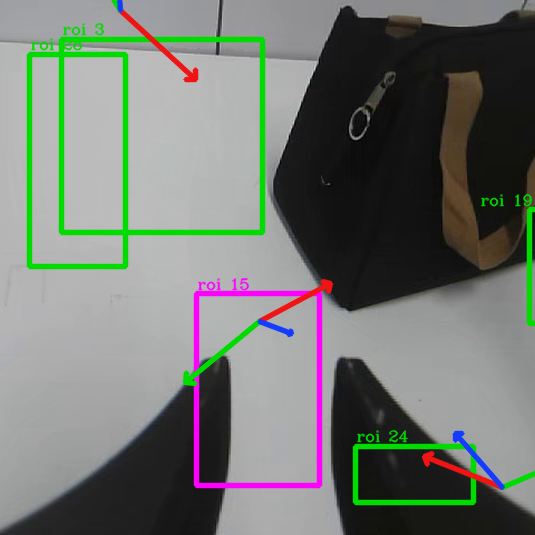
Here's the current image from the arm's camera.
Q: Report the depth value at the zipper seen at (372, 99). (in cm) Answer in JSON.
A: {"value_cm": 34.0}
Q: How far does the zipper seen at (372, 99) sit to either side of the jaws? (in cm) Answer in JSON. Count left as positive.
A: {"left_cm": -5.7}
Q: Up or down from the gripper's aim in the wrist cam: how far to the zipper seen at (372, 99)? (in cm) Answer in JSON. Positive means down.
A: {"down_cm": -4.2}
